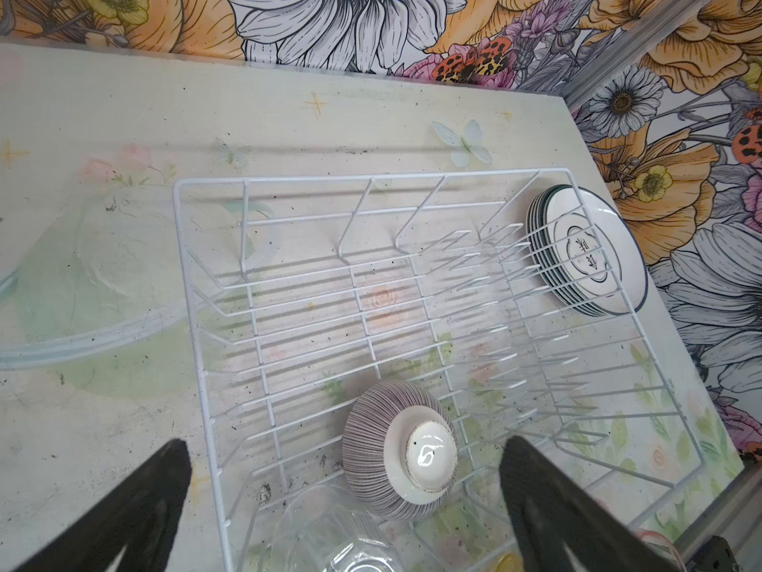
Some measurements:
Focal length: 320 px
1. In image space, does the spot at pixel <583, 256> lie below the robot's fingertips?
No
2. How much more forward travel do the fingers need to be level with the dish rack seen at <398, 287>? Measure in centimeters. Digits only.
28.7
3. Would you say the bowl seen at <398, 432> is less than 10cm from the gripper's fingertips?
No
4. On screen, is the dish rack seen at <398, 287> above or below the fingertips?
Above
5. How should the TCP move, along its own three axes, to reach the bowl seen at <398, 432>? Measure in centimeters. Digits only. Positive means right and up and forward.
4.5, -13.9, 12.1
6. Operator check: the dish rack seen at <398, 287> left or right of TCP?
right
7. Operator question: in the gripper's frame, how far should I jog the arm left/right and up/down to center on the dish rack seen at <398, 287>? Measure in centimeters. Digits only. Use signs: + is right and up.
6.7, -10.2
